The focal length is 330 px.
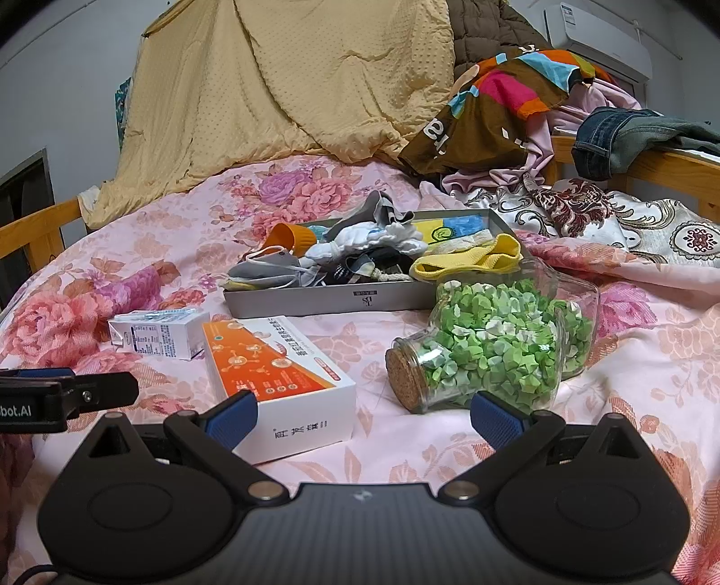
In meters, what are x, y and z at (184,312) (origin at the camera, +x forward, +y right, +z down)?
(0.313, -0.187, -0.001)

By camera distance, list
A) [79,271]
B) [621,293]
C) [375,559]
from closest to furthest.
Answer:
[375,559] < [621,293] < [79,271]

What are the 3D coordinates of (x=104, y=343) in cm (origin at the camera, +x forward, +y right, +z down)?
(30.2, -30.2, 3.6)

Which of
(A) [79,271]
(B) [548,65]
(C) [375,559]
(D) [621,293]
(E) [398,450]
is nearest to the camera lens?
(C) [375,559]

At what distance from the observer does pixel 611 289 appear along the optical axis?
0.269 metres

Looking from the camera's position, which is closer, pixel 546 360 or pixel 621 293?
pixel 546 360

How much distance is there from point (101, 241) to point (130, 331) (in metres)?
0.280

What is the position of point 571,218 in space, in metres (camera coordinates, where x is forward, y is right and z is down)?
(0.375, 0.280, -0.128)

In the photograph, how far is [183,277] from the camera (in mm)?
453

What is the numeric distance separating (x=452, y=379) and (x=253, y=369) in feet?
0.426

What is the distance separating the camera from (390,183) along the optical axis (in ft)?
2.485

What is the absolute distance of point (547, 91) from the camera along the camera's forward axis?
0.510 meters

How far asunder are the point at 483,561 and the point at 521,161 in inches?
26.72

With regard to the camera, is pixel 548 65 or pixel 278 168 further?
pixel 278 168

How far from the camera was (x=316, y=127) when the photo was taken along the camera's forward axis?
32.27 inches

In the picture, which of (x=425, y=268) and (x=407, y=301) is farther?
(x=407, y=301)

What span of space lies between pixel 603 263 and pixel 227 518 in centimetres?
37.5

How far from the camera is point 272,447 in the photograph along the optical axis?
0.582ft

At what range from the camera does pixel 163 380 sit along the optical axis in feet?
0.755

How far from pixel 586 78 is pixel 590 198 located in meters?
0.481

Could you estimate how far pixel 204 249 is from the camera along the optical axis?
0.496 metres

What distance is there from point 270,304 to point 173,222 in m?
0.443

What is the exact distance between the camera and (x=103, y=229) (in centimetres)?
45.3
